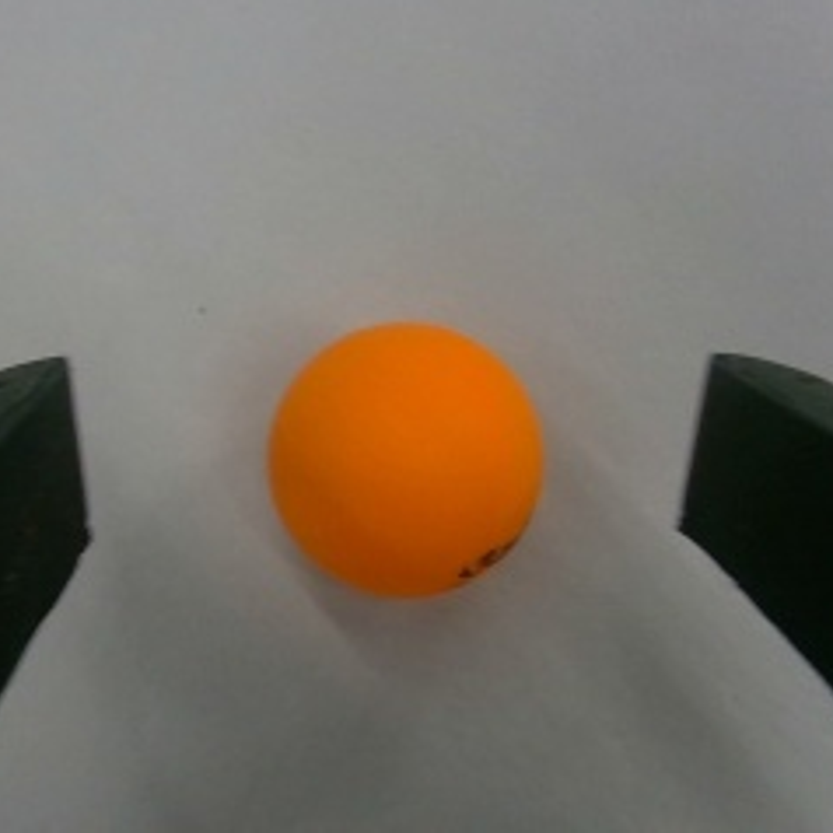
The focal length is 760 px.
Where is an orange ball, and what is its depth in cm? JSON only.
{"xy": [407, 442], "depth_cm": 9.7}
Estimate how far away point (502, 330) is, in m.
0.136
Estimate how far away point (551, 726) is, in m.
0.126
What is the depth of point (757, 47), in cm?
14.1
